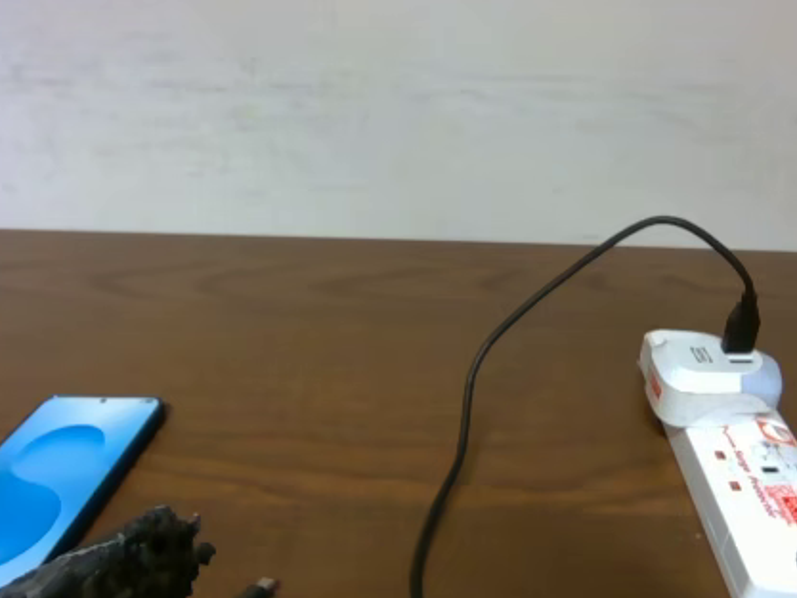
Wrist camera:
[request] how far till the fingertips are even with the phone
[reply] 6.3 in
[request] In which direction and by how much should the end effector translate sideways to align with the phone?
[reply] left 9.0 in
